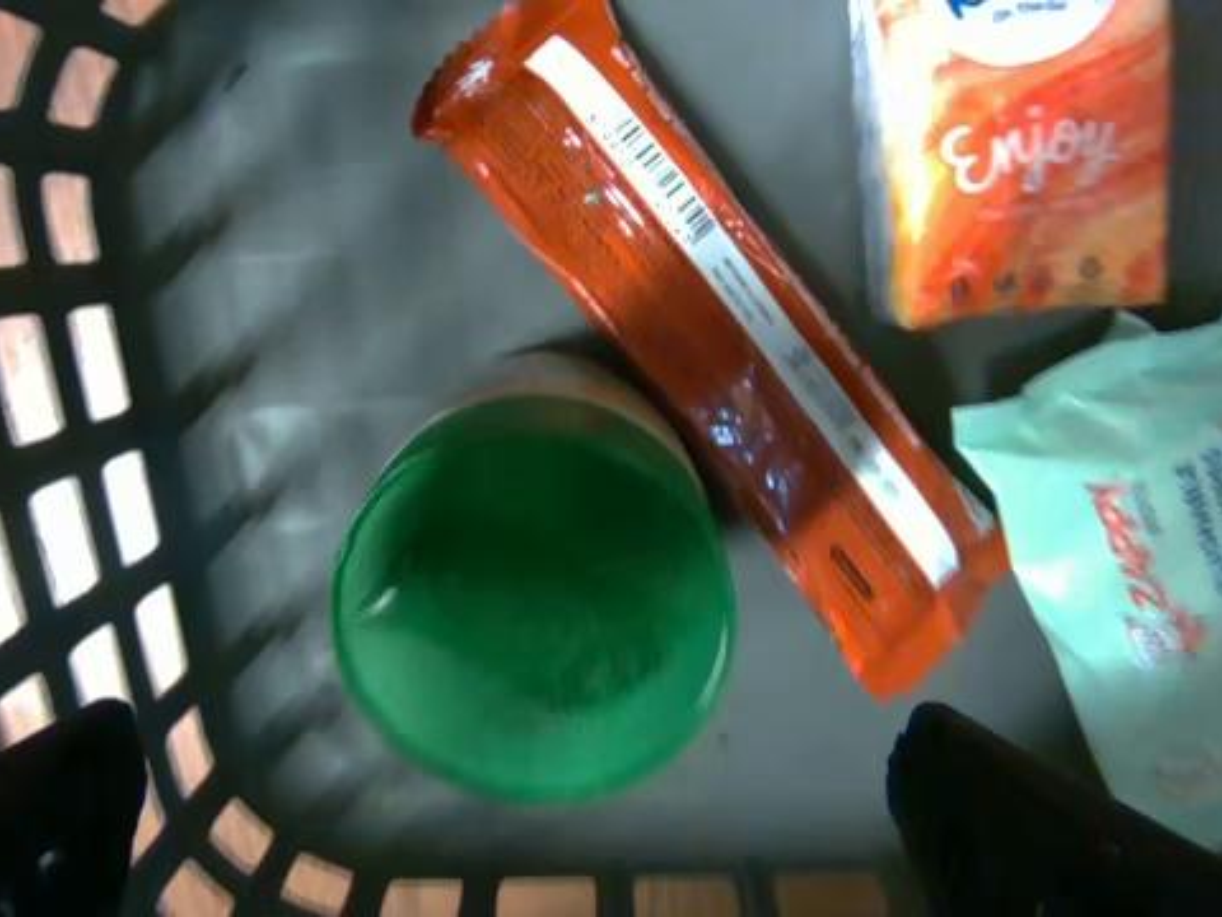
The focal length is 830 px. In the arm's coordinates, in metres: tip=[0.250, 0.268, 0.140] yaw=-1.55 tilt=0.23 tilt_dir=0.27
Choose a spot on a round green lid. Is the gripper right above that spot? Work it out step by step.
Round green lid: pixel (535, 599)
Going straight down, the gripper lands at: (517, 620)
Gap right in the image ~ 0.003 m
Gap up in the image ~ 0.003 m
Image right, in the arm's axes = (cos(yaw), sin(yaw)) = (cos(-1.55), sin(-1.55)) = (0.021, -1.000)
Image up, in the arm's axes = (-sin(yaw), cos(yaw)) = (1.000, 0.021)
Move = gap right * image right + gap up * image up = 0.003 * (0.021, -1.000) + 0.003 * (1.000, 0.021) = (0.003, -0.003) m
New position = tip + move = (0.250, 0.268) + (0.003, -0.003) = (0.253, 0.265) m
Distance to move = sqrt(0.003**2 + (-0.003)**2) = 0.004 m
Lined up (within 0.02 m)? 0.004 < 0.02, so yes
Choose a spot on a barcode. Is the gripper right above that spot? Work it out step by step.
Barcode: pixel (645, 156)
Going straight down, the gripper lands at: (517, 620)
Gap right in the image ~ 0.023 m
Gap up in the image ~ 0.077 m
Image right, in the arm's axes = (cos(yaw), sin(yaw)) = (cos(-1.55), sin(-1.55)) = (0.021, -1.000)
Image up, in the arm's axes = (-sin(yaw), cos(yaw)) = (1.000, 0.021)
Move = gap right * image right + gap up * image up = 0.023 * (0.021, -1.000) + 0.077 * (1.000, 0.021) = (0.077, -0.021) m
New position = tip + move = (0.250, 0.268) + (0.077, -0.021) = (0.327, 0.247) m
Distance to move = sqrt(0.077**2 + (-0.021)**2) = 0.080 m
Lined up (within 0.02 m)? 0.080 >= 0.02, so no
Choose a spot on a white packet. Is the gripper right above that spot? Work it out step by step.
White packet: pixel (1164, 599)
Going straight down, the gripper lands at: (517, 620)
Gap right in the image ~ 0.141 m
Gap up in the image ~ -0.016 m, ignoring height (the point only appears above the landing spot because of the viewpoint)
Image right, in the arm's axes = (cos(yaw), sin(yaw)) = (cos(-1.55), sin(-1.55)) = (0.021, -1.000)
Image up, in the arm's axes = (-sin(yaw), cos(yaw)) = (1.000, 0.021)
Move = gap right * image right + gap up * image up = 0.141 * (0.021, -1.000) + (-0.016) * (1.000, 0.021) = (-0.013, -0.141) m
New position = tip + move = (0.250, 0.268) + (-0.013, -0.141) = (0.237, 0.127) m
Distance to move = sqrt((-0.013)**2 + (-0.141)**2) = 0.142 m
Lined up (within 0.02 m)? 0.142 >= 0.02, so no
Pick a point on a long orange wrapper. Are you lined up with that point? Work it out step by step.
Long orange wrapper: pixel (734, 345)
Going straight down, the gripper lands at: (517, 620)
Gap right in the image ~ 0.044 m
Gap up in the image ~ 0.037 m
Image right, in the arm's axes = (cos(yaw), sin(yaw)) = (cos(-1.55), sin(-1.55)) = (0.021, -1.000)
Image up, in the arm's axes = (-sin(yaw), cos(yaw)) = (1.000, 0.021)
Move = gap right * image right + gap up * image up = 0.044 * (0.021, -1.000) + 0.037 * (1.000, 0.021) = (0.038, -0.043) m
New position = tip + move = (0.250, 0.268) + (0.038, -0.043) = (0.288, 0.225) m
Distance to move = sqrt(0.038**2 + (-0.043)**2) = 0.057 m
Lined up (within 0.02 m)? 0.057 >= 0.02, so no
